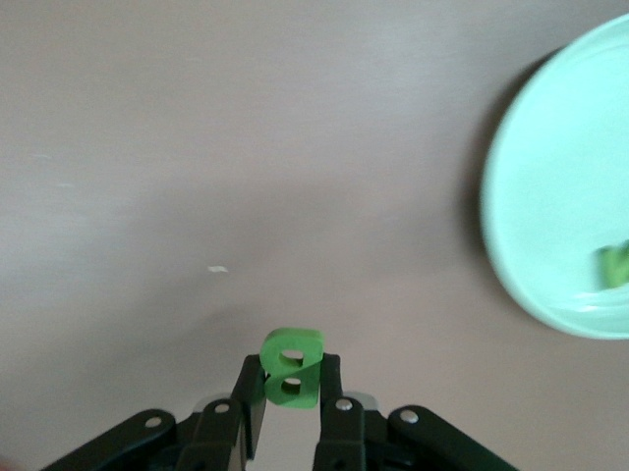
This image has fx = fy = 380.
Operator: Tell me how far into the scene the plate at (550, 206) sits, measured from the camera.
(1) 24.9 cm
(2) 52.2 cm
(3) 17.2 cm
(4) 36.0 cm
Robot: (1)
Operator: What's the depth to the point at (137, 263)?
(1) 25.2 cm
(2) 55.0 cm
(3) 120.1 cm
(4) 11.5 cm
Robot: (1)
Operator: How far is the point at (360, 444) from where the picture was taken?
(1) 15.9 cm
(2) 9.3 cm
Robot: (2)
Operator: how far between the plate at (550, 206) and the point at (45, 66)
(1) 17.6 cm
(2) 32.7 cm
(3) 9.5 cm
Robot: (2)
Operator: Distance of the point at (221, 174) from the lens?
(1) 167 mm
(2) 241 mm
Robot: (2)
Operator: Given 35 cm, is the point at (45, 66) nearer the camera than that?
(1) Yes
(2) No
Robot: (1)
